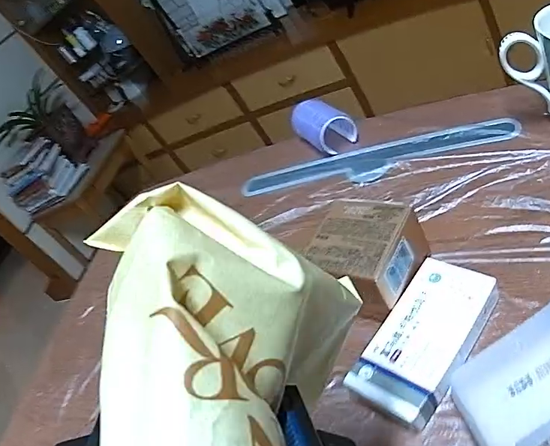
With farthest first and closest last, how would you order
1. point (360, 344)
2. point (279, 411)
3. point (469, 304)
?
point (360, 344) → point (469, 304) → point (279, 411)

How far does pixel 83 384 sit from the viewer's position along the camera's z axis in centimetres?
36.6

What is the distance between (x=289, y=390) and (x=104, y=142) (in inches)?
84.80

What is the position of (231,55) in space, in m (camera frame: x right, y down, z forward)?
(-0.172, -0.752, 1.960)

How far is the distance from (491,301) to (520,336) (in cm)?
3.9

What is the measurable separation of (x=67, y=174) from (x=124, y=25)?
2.532 ft

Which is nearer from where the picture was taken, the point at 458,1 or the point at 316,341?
the point at 316,341

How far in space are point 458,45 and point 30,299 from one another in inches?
102.72

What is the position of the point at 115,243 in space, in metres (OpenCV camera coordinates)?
(-0.041, 0.005, 0.114)

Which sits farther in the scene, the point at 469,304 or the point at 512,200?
the point at 512,200

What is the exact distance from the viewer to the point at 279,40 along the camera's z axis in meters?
1.78

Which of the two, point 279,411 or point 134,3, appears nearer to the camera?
point 279,411

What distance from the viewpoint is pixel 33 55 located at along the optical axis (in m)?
2.06

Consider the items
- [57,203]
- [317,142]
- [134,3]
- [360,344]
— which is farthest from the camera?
[134,3]

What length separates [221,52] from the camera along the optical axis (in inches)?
78.28

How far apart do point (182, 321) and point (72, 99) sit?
7.967ft

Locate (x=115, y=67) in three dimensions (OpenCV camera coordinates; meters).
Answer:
(-0.776, -0.820, 2.172)

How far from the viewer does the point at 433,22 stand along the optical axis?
141.7cm

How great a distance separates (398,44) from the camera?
151.0 centimetres

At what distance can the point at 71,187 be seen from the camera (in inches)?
71.46

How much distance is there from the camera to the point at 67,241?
2024mm

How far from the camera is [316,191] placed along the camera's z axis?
1.295 ft

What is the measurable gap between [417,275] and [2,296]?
325.0 cm
